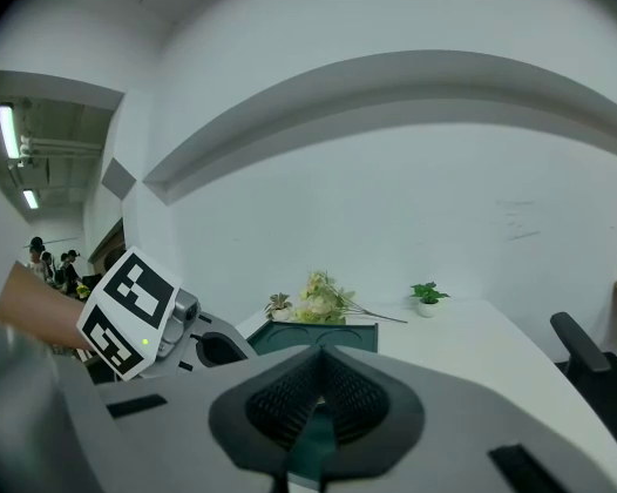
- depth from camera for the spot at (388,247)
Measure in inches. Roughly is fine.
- 20 inches
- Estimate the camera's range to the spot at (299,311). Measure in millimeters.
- 485 millimeters
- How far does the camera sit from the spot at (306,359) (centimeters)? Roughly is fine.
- 9 centimeters
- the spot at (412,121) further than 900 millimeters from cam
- no
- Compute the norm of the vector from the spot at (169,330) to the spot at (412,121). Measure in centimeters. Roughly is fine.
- 69 centimeters
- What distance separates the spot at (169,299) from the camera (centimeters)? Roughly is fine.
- 14 centimeters
